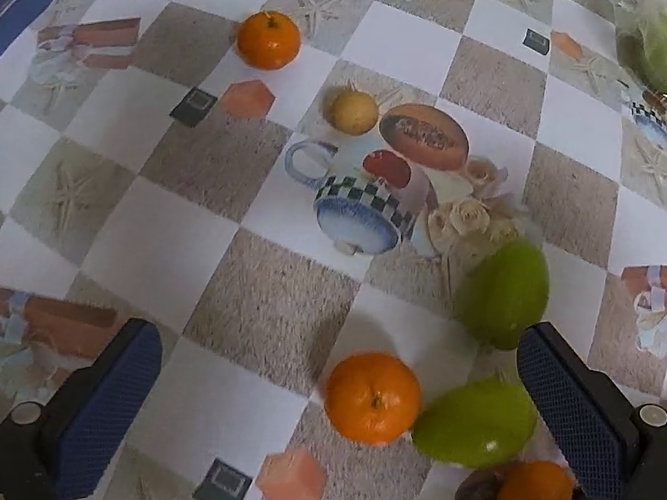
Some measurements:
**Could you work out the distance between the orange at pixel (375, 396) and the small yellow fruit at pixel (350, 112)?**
Close to 0.139 metres.

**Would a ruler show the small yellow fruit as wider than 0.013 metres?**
yes

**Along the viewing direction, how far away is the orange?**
Estimated at 0.151 metres.

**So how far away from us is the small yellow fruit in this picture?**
0.222 metres or so.

